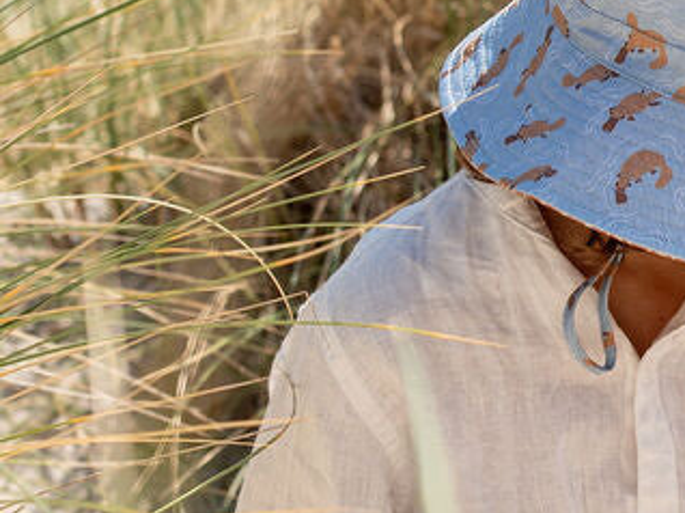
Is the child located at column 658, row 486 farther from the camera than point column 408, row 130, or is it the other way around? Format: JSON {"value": "point column 408, row 130"}
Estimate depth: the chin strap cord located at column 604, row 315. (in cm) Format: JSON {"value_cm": 136}
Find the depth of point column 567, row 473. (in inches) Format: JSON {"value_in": 55}
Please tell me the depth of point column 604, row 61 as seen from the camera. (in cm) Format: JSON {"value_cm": 131}
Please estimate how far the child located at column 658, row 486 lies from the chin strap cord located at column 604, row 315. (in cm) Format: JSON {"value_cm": 10}
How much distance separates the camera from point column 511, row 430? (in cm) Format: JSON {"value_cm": 141}
